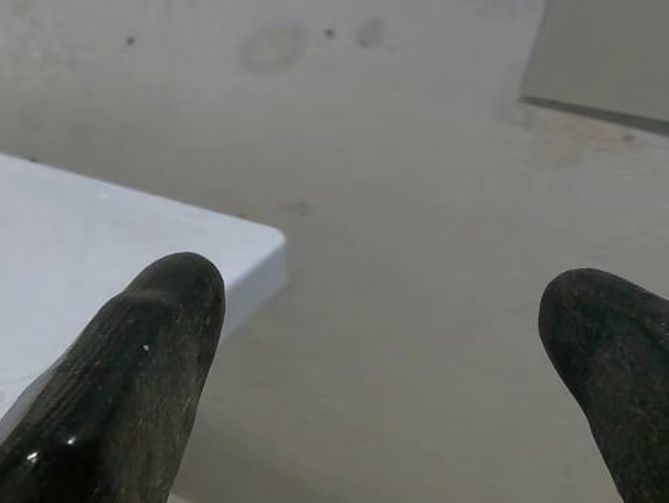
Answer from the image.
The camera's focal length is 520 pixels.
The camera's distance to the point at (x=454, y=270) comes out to 51.8cm.
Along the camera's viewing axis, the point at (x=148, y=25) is 54.8cm out.
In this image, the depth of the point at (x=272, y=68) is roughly 51.3cm.
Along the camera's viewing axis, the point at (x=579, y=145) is 43.0cm out.
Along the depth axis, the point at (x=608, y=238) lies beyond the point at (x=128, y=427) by 38.6cm.
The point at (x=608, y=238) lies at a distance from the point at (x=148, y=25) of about 50.2cm.
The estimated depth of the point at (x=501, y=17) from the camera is 41.8cm.
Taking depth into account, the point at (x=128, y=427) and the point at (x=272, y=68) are 49.4cm apart.
